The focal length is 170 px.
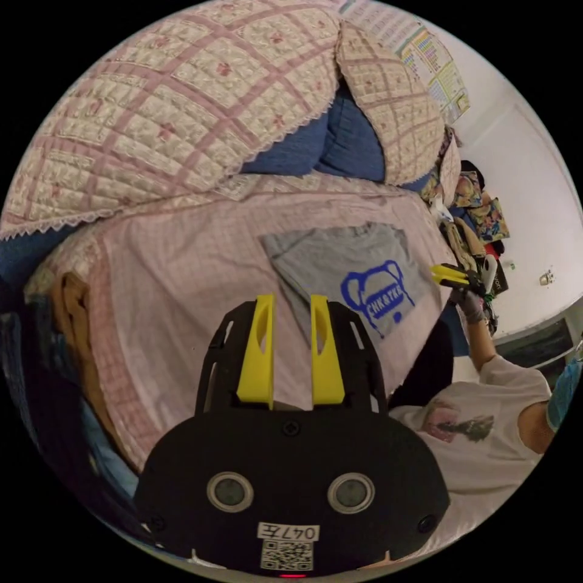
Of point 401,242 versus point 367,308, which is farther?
point 401,242

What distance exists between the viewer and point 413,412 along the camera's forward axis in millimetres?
581

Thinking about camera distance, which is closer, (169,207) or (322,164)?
(169,207)

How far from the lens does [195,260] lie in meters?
0.337

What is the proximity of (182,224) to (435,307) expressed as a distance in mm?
1038

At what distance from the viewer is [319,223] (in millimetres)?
510

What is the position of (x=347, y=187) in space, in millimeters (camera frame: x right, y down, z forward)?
(255, -502, 679)

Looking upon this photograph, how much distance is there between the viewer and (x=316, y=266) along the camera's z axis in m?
0.450

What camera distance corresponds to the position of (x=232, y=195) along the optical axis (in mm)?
426

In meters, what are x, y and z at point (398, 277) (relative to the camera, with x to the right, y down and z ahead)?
(0.409, -0.072, 0.586)

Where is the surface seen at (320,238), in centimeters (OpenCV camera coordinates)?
(8.1, -16.9, 48.8)

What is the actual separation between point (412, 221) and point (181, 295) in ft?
3.954

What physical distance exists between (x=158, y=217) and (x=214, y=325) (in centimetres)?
31.8

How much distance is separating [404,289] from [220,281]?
633 mm

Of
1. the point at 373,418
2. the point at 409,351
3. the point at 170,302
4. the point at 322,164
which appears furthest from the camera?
the point at 322,164

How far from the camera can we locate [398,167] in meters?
0.688

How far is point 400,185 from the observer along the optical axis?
87.6cm

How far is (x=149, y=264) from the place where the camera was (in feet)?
0.928

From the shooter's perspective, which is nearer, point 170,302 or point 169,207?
point 170,302

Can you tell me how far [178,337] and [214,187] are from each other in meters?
0.402

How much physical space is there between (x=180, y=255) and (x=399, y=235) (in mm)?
862

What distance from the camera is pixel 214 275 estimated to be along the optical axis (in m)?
0.344

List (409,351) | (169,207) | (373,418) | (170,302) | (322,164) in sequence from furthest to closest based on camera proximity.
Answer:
(322,164), (409,351), (169,207), (170,302), (373,418)
